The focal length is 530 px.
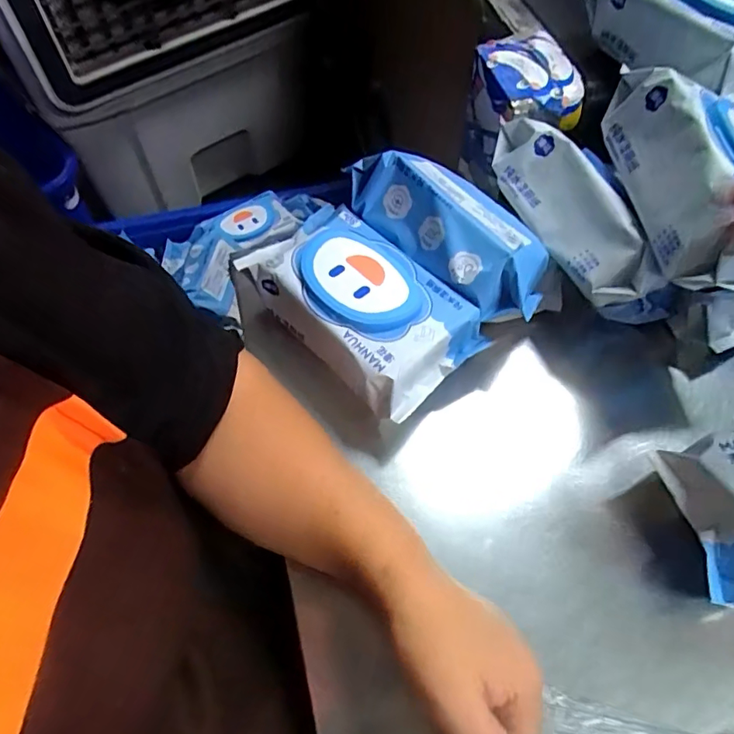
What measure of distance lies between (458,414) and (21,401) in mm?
364

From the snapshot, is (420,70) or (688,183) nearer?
(688,183)

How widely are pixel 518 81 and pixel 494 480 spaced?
37.6cm

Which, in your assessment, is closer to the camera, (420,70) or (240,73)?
(420,70)

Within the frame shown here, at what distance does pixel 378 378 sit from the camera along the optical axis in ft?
1.24

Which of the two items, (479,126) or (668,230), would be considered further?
(479,126)

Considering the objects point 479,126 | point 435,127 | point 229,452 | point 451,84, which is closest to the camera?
point 229,452

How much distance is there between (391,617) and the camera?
283 mm

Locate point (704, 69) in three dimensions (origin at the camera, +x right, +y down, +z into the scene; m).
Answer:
(0.265, -0.233, 0.414)

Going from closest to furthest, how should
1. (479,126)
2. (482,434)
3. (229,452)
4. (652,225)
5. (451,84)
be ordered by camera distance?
(229,452), (652,225), (482,434), (479,126), (451,84)

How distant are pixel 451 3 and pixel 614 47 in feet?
1.09

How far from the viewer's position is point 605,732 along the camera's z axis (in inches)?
12.56

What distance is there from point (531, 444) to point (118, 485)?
1.150 feet

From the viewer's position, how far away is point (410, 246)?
0.43 meters

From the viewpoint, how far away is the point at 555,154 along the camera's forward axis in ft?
1.45

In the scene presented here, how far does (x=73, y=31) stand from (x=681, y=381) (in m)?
1.09

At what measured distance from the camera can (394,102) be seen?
1.16 metres

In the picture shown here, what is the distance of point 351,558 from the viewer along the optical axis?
0.999 ft

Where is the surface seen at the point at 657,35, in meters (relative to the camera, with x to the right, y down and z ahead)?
(0.245, -0.280, 0.446)

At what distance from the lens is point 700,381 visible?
1.486ft

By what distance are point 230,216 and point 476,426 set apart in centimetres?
63.2

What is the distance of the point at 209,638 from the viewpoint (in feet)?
1.06

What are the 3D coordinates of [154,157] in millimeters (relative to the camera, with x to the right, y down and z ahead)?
(-467, -461, 1163)
